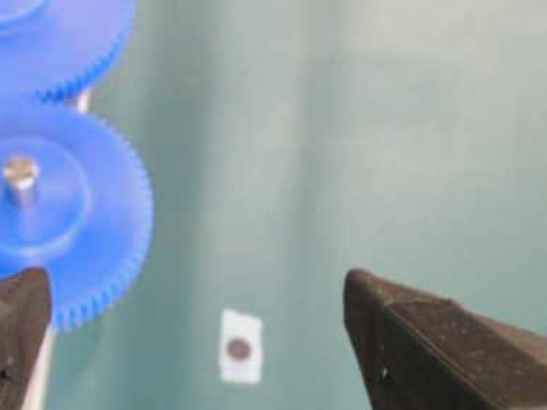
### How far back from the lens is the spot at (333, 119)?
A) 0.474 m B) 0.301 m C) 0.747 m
A) 0.474 m

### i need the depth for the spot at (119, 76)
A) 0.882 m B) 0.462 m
B) 0.462 m

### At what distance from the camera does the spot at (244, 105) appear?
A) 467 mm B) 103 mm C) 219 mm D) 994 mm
A) 467 mm

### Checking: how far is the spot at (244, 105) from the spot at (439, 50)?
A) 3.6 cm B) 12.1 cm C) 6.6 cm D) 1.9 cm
B) 12.1 cm

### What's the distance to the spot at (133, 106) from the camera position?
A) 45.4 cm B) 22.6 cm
A) 45.4 cm

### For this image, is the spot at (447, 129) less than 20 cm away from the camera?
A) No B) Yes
A) No

